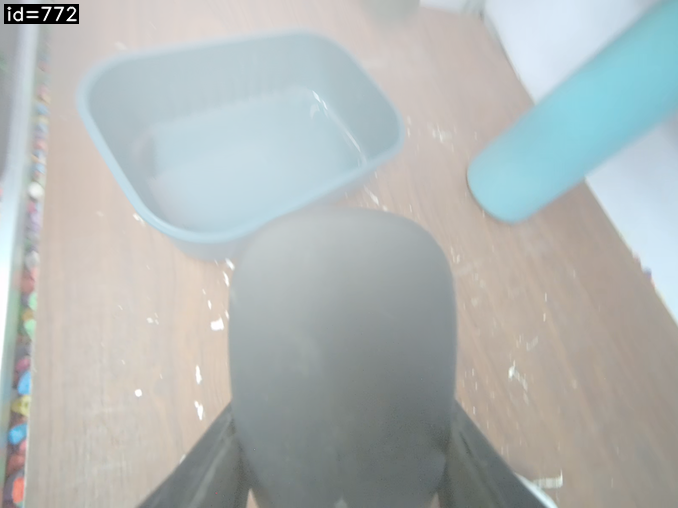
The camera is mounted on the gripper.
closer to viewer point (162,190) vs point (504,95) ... point (162,190)
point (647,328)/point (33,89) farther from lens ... point (647,328)
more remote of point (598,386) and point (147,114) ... point (598,386)
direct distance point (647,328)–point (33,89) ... 739 millimetres
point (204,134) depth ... 274 millimetres
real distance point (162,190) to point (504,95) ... 573 millimetres
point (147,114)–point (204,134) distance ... 47 millimetres
